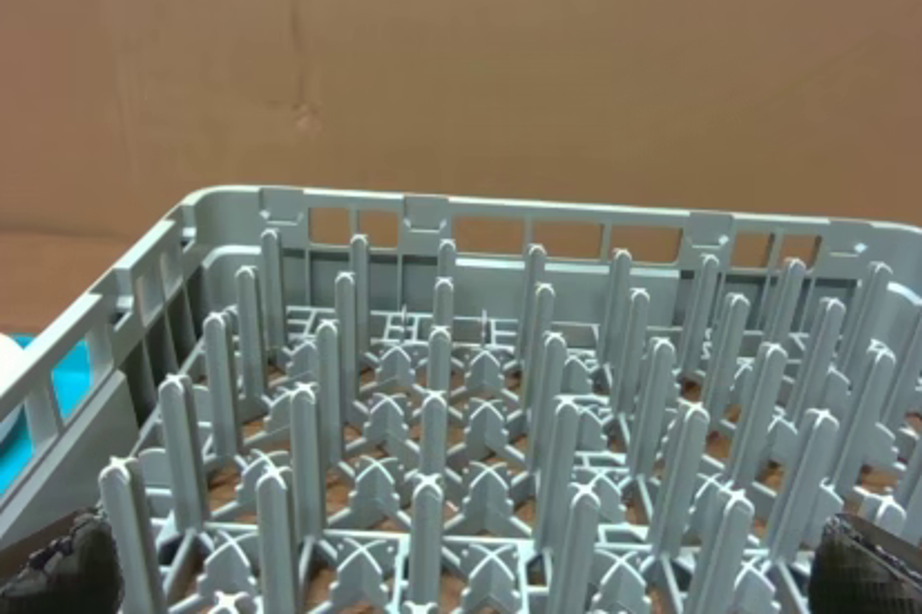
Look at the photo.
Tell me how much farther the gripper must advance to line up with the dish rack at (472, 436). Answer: Roughly 0.240 meters.
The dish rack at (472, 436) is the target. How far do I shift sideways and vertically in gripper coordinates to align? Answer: Right by 0.003 meters and down by 0.158 meters.
